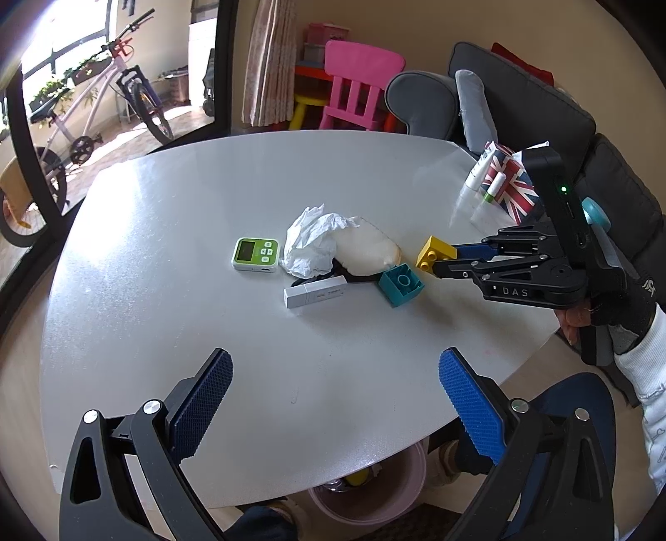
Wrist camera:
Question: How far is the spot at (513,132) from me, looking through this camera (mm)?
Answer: About 816 mm.

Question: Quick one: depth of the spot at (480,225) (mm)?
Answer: About 370 mm.

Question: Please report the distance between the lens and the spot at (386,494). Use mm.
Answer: About 380 mm.

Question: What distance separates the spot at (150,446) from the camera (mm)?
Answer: About 46 mm.

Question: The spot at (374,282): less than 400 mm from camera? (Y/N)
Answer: Y.

